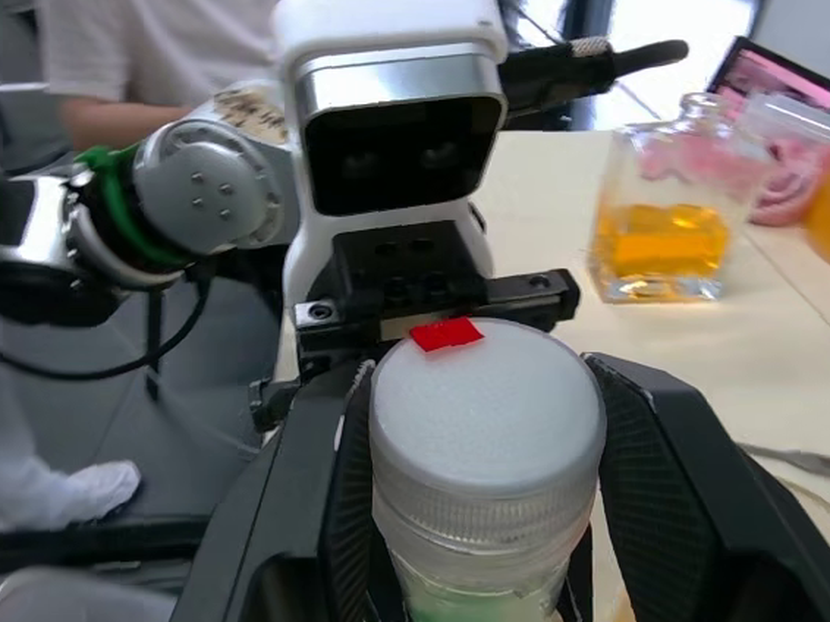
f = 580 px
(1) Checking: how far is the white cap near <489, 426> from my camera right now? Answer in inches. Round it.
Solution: 3 in
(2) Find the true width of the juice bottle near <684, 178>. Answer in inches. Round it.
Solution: 4 in
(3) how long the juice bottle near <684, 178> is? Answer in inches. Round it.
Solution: 6 in
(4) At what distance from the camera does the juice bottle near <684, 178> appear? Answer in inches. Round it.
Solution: 15 in
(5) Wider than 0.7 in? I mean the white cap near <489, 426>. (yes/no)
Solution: yes
